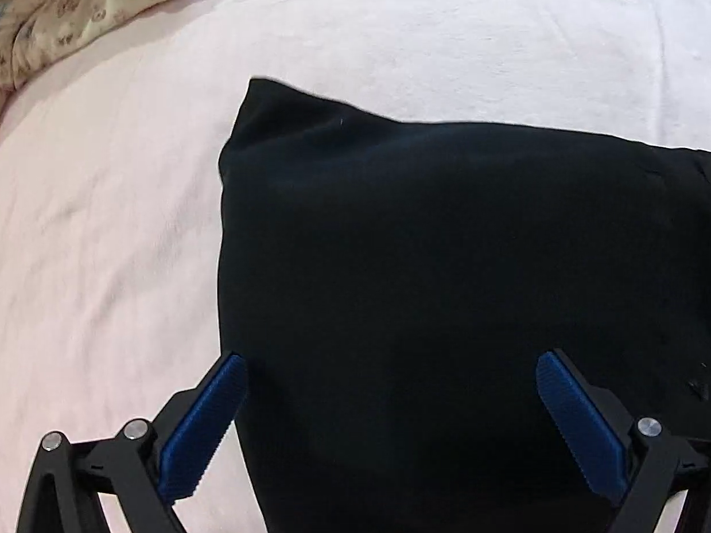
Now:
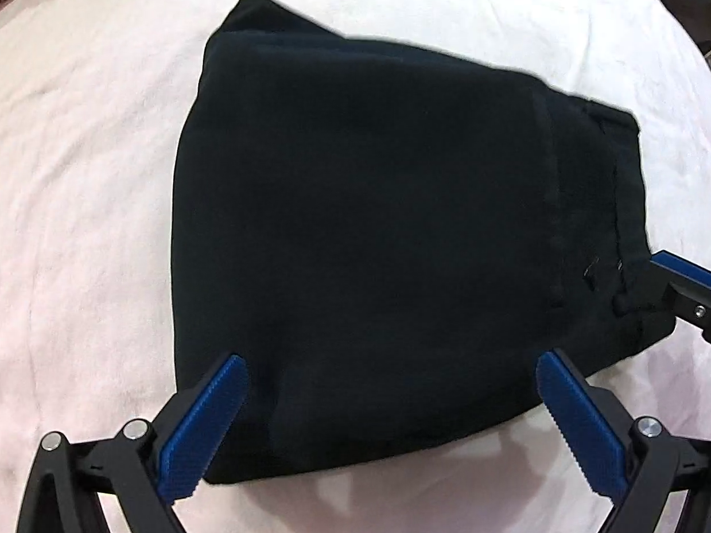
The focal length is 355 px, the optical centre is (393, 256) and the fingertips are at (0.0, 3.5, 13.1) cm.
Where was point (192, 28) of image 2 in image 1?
[210, 120]
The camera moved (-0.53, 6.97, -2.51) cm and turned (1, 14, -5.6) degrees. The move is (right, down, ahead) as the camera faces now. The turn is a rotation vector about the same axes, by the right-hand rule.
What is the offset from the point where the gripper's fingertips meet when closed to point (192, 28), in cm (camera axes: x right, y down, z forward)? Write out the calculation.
Same point in image 1: (210, 120)
Lens distortion: too large to triangulate
Depth ≈ 19.0 cm
Right of the camera ≈ -14.9 cm
Down from the camera ≈ -16.9 cm
From the fingertips = (right, down, depth) - fingertips = (-14.9, -16.9, 19.0) - (0.0, 3.5, 13.1) = (-14.9, -20.4, 5.9) cm
If I closed now, would that point be between the fingertips? no
